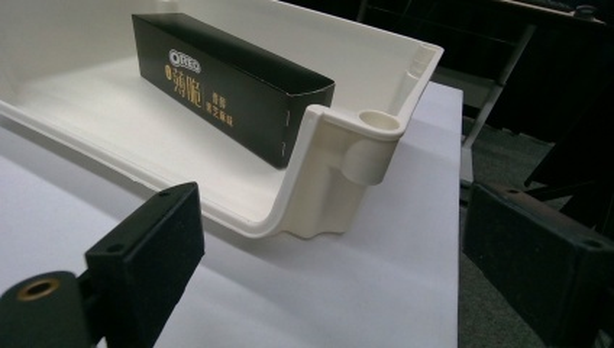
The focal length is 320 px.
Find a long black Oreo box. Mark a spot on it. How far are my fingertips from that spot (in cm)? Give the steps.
Where the fingertips would meet: at (331, 192), depth ≈ 11.2 cm
Long black Oreo box: at (248, 90), depth ≈ 20.5 cm
Forward = object depth − fingertip depth = 20.5 − 11.2 = 9.3 cm
Right of the fingertips ≈ -4.7 cm
Down from the fingertips ≈ -6.1 cm
Total distance = √(forward² + right² + down²) = √(9.3² + (-4.7)² + (-6.1)²) = 12.1 cm
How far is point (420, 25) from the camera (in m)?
1.73
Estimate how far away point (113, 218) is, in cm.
16.5
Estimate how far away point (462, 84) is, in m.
1.71
